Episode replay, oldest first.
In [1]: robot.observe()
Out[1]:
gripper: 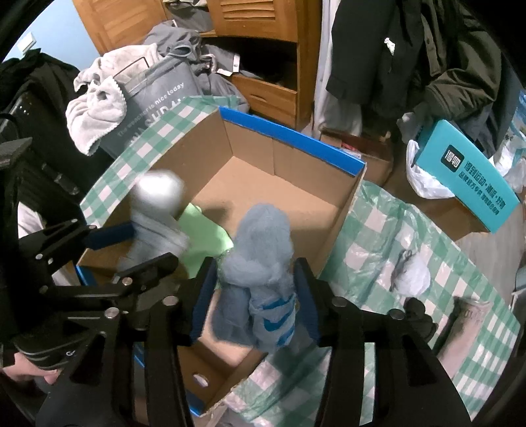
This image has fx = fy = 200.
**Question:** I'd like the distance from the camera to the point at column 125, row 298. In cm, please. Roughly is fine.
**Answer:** I'd estimate 9 cm.

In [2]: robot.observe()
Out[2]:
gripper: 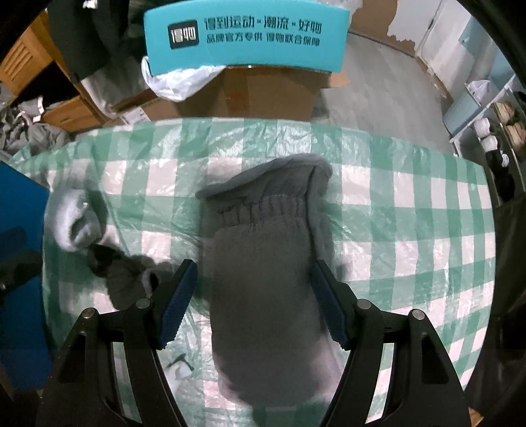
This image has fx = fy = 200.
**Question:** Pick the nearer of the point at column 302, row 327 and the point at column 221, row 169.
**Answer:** I'd say the point at column 302, row 327.

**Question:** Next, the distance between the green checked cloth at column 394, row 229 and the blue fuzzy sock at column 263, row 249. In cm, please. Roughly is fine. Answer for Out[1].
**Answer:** Straight line: 25 cm.

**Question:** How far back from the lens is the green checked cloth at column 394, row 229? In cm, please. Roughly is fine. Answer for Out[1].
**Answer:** 25 cm from the camera.

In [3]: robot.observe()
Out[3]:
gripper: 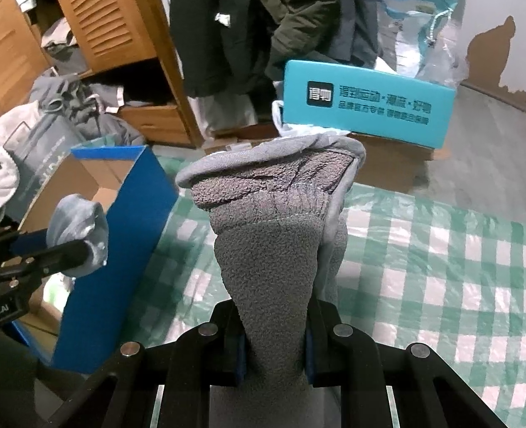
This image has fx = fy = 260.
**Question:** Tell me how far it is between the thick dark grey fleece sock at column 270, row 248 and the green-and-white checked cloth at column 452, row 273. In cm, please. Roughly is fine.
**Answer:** The distance is about 30 cm.

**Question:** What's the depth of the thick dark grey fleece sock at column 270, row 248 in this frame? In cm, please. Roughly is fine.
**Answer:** Estimated at 10 cm.

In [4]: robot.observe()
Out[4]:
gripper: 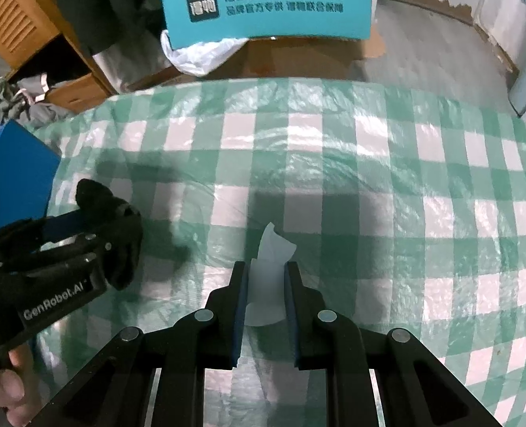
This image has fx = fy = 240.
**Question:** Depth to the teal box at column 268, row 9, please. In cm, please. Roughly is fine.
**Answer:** It's roughly 28 cm from the lens.

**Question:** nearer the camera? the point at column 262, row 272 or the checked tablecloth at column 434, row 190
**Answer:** The point at column 262, row 272 is closer.

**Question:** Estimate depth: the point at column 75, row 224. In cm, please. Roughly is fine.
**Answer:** Approximately 15 cm.

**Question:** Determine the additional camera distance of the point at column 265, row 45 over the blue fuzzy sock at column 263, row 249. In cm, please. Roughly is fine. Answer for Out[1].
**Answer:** By about 66 cm.

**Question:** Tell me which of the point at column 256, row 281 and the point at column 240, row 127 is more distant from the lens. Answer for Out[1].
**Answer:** The point at column 240, row 127 is farther.

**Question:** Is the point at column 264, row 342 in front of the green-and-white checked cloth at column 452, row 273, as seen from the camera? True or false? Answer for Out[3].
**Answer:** true

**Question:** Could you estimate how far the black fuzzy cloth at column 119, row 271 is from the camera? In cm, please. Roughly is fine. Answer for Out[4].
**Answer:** 14 cm.

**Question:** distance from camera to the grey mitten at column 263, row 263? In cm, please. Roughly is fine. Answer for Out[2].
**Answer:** That's 10 cm.

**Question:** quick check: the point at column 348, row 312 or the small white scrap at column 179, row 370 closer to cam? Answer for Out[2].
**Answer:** Looks like the point at column 348, row 312.

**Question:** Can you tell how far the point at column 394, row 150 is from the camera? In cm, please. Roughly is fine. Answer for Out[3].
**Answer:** The camera is 50 cm from the point at column 394, row 150.

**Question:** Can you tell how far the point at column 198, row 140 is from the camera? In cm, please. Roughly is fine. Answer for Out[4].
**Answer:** About 22 cm.

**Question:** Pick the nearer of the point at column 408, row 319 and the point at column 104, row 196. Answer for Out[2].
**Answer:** It's the point at column 408, row 319.

